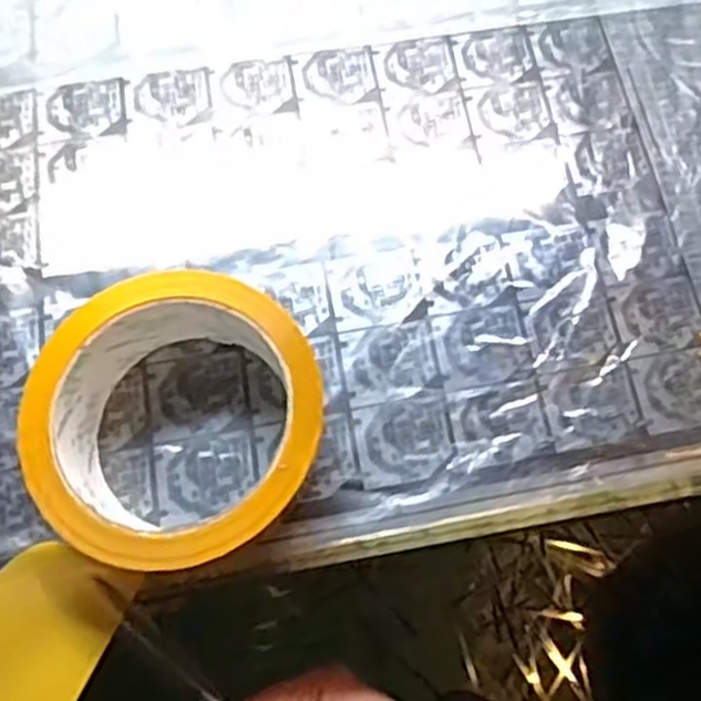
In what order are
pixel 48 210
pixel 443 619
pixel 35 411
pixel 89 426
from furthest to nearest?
pixel 443 619 > pixel 48 210 > pixel 89 426 > pixel 35 411

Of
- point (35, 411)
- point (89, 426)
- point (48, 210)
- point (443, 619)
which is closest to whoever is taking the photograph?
point (35, 411)

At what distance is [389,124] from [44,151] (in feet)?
0.511

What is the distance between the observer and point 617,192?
14.21 inches

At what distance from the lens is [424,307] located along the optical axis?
1.138ft

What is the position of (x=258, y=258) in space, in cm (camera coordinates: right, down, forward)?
(-3.9, -4.1, 35.0)

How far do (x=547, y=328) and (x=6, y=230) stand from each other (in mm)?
235

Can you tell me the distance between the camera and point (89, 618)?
29.3cm

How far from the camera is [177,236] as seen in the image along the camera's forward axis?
35.4cm

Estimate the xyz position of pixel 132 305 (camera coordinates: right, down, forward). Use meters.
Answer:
(-0.076, -0.017, 0.288)

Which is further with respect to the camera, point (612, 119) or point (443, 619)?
point (443, 619)

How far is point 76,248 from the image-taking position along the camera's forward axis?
1.150 ft

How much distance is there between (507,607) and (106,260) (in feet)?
2.880

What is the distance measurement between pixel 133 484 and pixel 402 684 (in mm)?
798

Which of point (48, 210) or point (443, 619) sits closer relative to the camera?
point (48, 210)

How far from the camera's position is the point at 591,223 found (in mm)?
356

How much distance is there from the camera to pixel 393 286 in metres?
0.349

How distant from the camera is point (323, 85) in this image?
0.372 m

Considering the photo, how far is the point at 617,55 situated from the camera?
0.381 meters

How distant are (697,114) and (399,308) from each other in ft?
0.579

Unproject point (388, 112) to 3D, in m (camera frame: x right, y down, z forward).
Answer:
(0.018, -0.113, 0.369)

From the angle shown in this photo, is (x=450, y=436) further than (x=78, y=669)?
Yes

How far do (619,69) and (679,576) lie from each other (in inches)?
33.00
